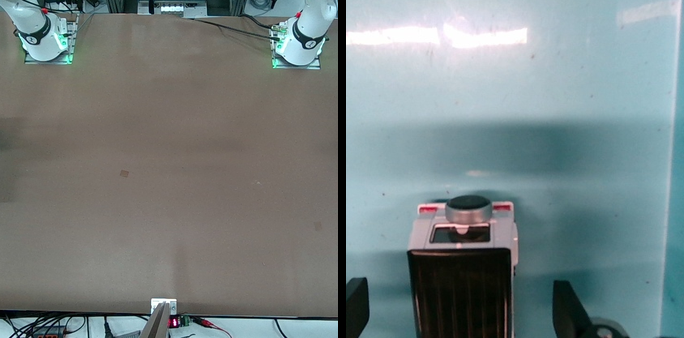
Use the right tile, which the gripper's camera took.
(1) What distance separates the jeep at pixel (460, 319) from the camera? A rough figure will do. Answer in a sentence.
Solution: It's roughly 14cm from the lens.
